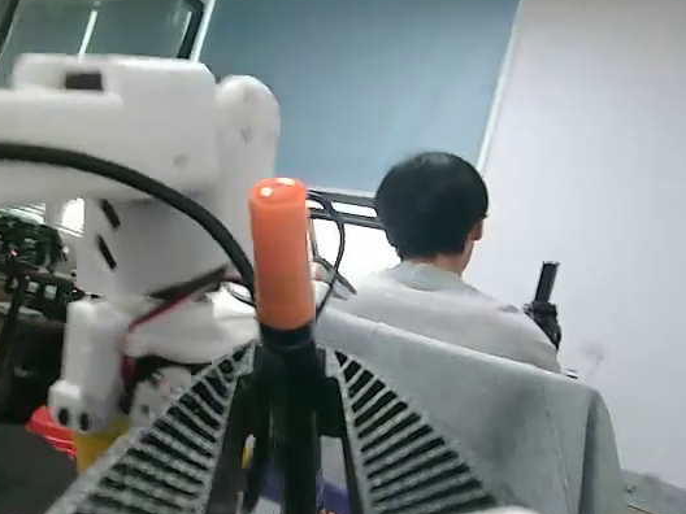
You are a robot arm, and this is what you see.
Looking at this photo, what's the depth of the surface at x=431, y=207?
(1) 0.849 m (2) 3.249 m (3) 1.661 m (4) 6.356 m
1
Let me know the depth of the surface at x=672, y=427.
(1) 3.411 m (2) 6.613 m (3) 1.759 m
3
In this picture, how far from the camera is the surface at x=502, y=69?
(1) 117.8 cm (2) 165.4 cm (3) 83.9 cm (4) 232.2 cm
4
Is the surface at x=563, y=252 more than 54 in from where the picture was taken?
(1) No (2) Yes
2
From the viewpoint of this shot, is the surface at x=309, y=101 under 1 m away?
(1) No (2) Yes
1
